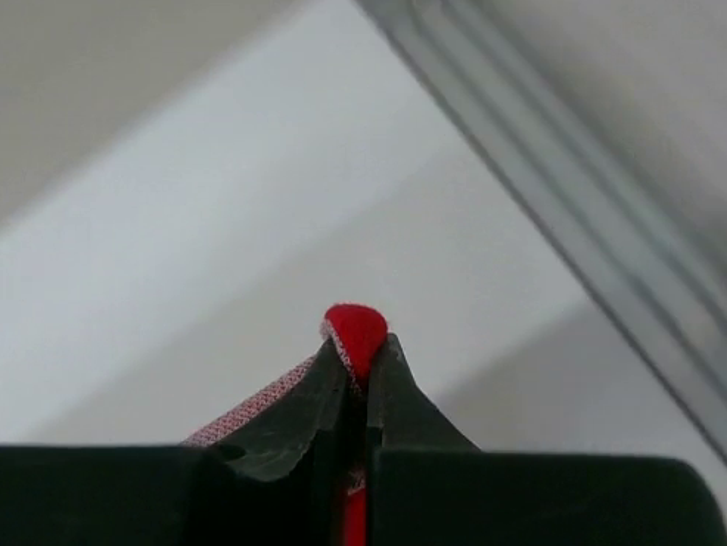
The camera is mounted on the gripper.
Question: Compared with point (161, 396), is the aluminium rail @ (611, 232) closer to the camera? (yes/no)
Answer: Yes.

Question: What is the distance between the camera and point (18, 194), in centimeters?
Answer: 52.8 centimeters.

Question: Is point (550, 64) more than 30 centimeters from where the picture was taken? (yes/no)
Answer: Yes.

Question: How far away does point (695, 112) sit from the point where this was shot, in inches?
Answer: 12.2 inches.

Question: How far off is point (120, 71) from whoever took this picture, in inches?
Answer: 18.7 inches.

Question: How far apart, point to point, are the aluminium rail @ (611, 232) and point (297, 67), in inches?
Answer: 12.0 inches.

